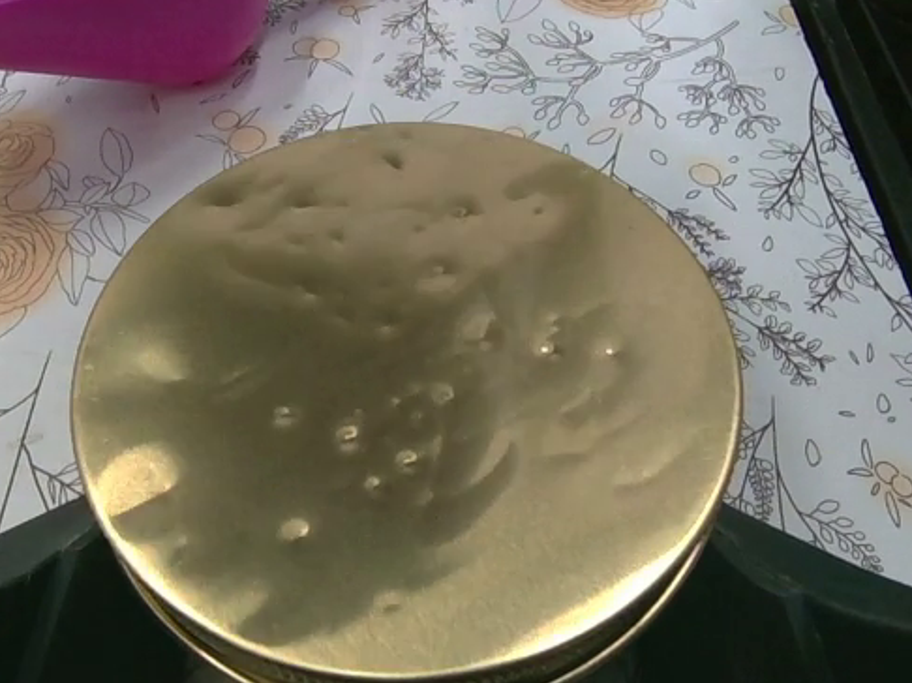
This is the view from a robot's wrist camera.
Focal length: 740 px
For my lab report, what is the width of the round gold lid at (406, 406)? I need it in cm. 7.7
